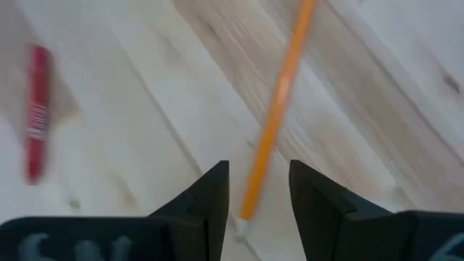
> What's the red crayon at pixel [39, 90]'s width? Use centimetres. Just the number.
1.1
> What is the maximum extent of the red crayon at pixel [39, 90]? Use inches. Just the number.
3.5
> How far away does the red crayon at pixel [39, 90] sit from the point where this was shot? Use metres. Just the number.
0.147
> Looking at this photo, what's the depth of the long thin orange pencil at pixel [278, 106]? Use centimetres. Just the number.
13.7
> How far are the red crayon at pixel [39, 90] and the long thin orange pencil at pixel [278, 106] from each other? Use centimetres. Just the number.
14.9
